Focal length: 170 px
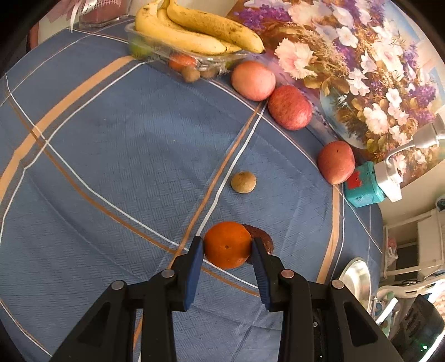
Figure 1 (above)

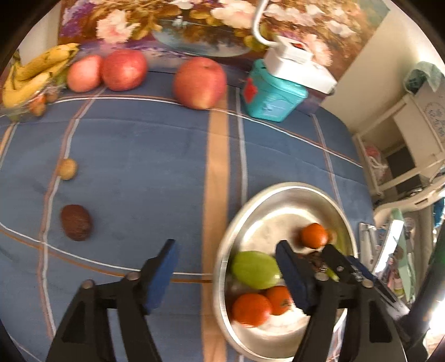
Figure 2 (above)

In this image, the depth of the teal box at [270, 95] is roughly 21.0 cm.
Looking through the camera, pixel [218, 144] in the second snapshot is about 20.9 cm away.
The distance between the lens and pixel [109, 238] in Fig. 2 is 14.0 cm.
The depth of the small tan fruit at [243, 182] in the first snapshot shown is 17.6 cm.
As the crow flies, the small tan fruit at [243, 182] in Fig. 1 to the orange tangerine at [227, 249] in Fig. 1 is 8.3 cm.
